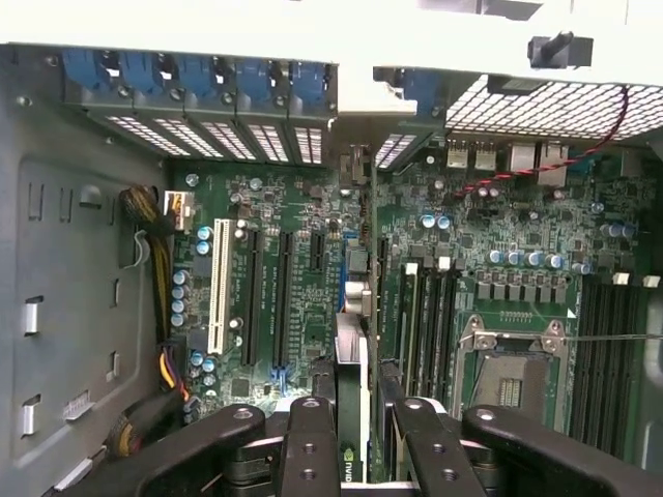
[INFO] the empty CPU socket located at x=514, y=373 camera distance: 27.4cm
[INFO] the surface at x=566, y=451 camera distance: 8.5cm
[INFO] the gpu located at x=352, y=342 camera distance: 14.4cm
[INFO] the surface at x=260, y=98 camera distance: 15.4cm
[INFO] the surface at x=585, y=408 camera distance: 27.8cm
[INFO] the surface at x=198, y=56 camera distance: 14.2cm
